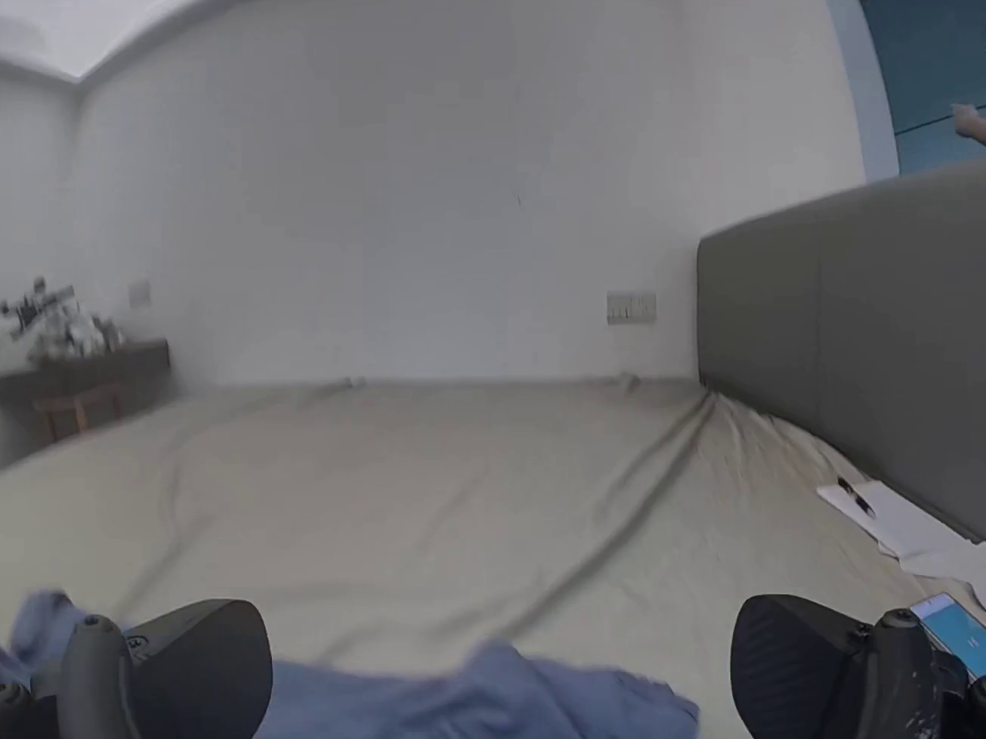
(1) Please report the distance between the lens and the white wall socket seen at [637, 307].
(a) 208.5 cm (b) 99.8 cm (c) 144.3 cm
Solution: (c)
